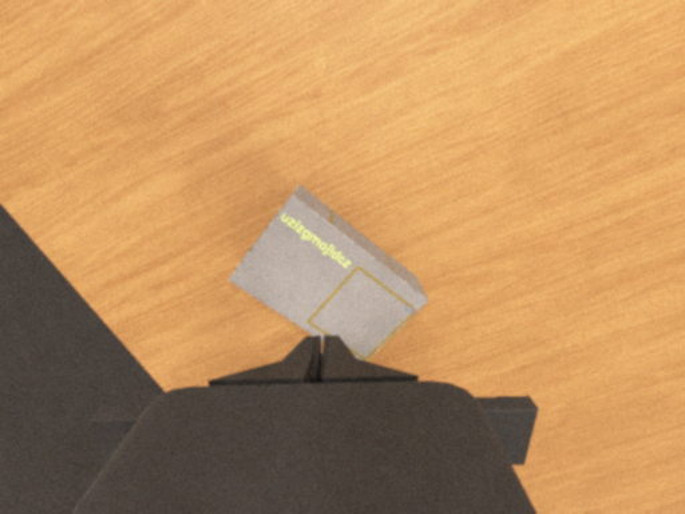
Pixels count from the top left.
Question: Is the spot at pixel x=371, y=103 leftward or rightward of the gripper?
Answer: right

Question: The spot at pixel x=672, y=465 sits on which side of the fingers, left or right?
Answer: right

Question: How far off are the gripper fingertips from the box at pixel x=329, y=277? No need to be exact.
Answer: 62 millimetres

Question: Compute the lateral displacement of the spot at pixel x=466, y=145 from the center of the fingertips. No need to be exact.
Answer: 90 millimetres to the right

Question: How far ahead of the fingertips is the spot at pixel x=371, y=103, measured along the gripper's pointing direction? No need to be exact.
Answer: 98 millimetres

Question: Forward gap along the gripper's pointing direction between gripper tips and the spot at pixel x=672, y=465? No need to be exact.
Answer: 111 millimetres

